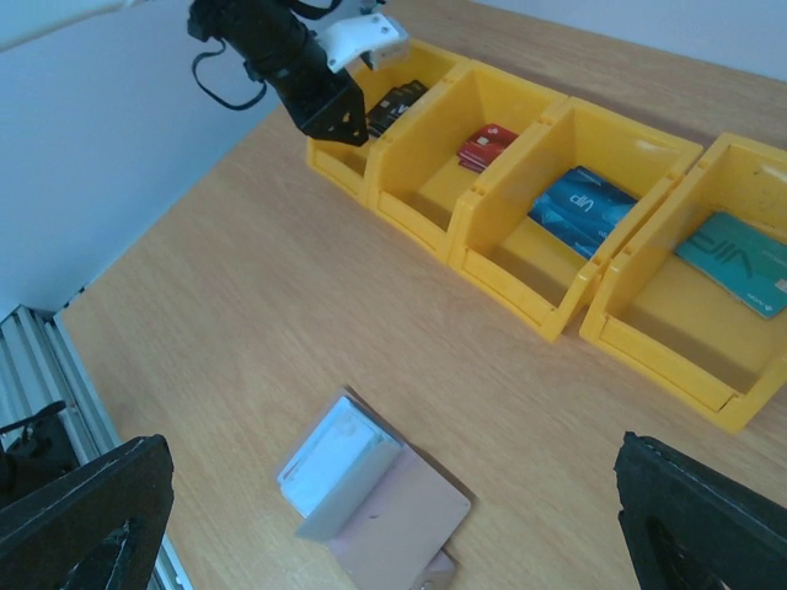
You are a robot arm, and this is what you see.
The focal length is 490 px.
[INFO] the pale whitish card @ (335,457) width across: 9 cm
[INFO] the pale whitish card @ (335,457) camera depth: 41 cm
